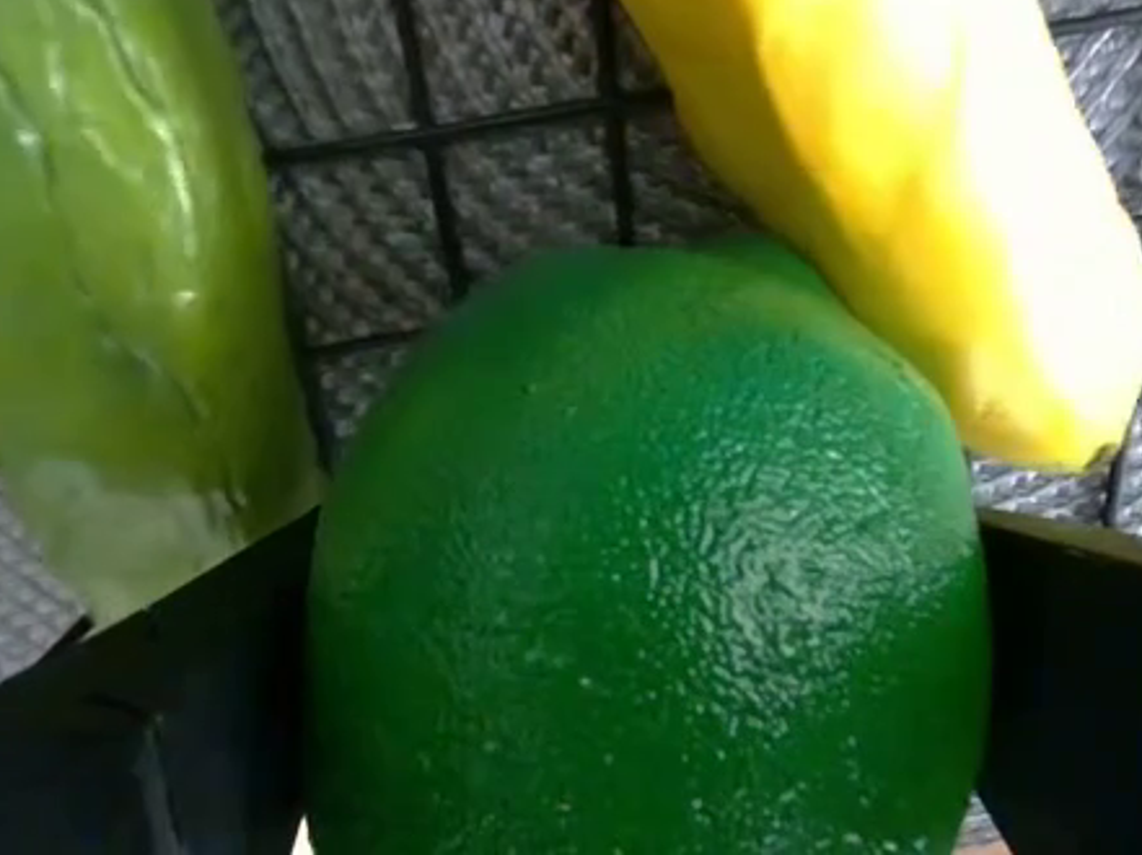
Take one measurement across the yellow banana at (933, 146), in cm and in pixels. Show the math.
Real span ≈ 3.4 cm
Edge pixels: (773, 227), (1067, 79)
Apparent span = √((1067 - 773)² + (227 - 79)²) = 329 px
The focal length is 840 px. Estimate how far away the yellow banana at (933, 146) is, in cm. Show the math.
Distance from the camera = focal length × real span / apparent span = 840 × 3.4 / 329 = 8.7 cm
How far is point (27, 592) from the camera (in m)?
0.149
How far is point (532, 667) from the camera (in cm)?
6.6
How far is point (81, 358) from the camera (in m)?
0.098
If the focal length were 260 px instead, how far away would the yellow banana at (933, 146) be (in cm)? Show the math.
Distance from the camera = focal length × real span / apparent span = 260 × 3.4 / 329 = 2.7 cm
